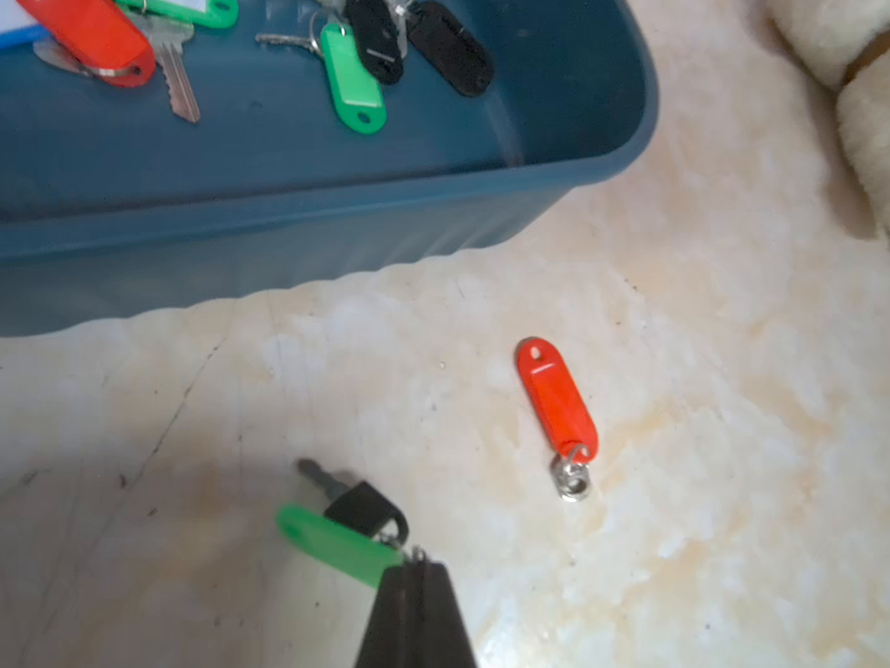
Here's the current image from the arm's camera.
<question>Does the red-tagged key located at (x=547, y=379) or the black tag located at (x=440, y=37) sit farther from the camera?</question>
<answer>the black tag</answer>
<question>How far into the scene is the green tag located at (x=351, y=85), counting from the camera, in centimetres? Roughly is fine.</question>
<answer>~18 centimetres</answer>
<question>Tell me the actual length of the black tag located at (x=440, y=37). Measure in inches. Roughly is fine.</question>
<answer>~2 inches</answer>
